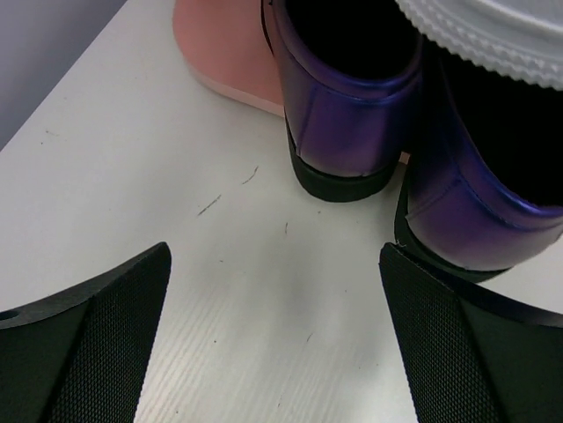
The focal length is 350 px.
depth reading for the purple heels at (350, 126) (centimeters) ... 16.8
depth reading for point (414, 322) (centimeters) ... 11.5
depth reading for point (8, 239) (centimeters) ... 27.6
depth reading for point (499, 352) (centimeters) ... 7.1
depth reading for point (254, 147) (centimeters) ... 29.0
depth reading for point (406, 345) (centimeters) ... 12.3
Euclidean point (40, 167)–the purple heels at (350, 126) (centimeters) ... 27.5
